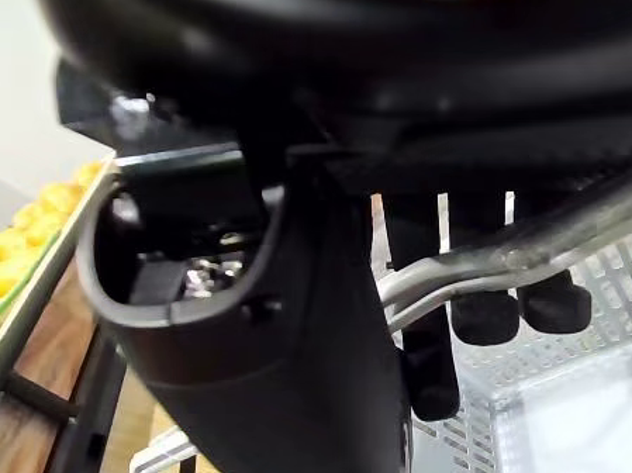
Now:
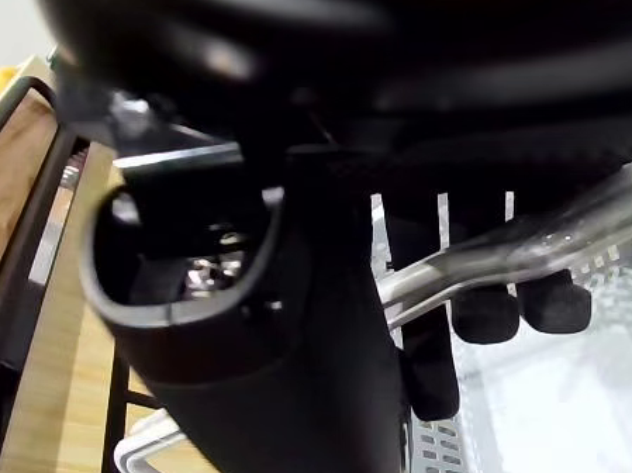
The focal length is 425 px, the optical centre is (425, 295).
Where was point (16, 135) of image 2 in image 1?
hidden
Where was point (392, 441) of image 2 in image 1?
on the gripper
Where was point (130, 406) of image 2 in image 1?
out of view
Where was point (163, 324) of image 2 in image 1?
on the gripper
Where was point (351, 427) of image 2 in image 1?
on the gripper
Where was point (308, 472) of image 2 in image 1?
on the gripper
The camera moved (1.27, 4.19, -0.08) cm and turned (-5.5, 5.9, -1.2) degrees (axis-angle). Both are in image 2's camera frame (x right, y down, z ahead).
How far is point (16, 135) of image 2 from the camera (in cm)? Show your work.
In image 1: hidden, so can't triangulate
Depth ≈ 47.0 cm
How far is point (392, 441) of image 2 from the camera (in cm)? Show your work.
In image 1: it moves with the camera, so can't triangulate
Depth ≈ 8.8 cm
